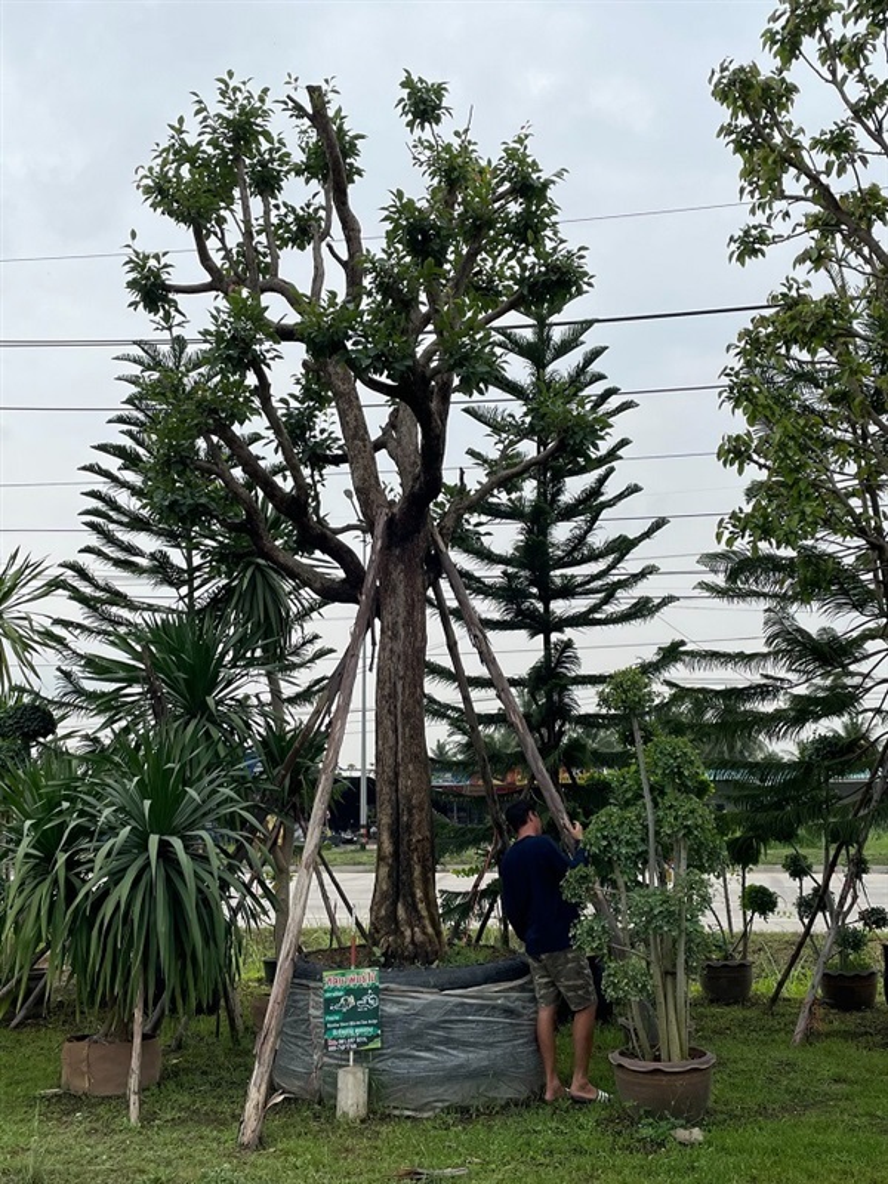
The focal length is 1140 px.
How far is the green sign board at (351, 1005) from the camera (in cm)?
530.1
